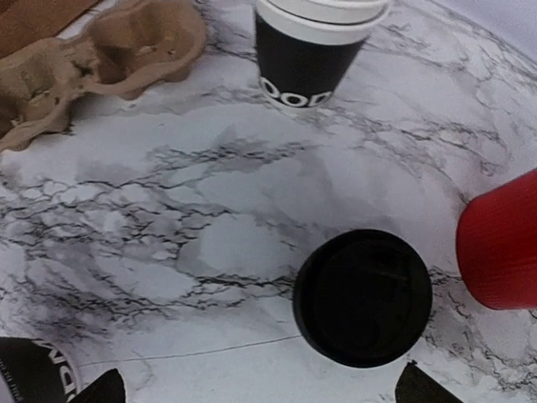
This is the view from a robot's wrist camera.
Query: Which is farther from the gripper's fingertips, the red cup or the brown pulp cup carrier? Return JSON.
Result: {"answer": "brown pulp cup carrier"}
Query: Seen from the wrist camera, is moving the brown pulp cup carrier toward the smooth plastic lid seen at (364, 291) a move to the right or to the left? Return JSON.
Result: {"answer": "right"}
Query: Image-space vertical direction needed to move the brown pulp cup carrier onto the smooth plastic lid: up or down? Return JSON.
Result: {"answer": "down"}
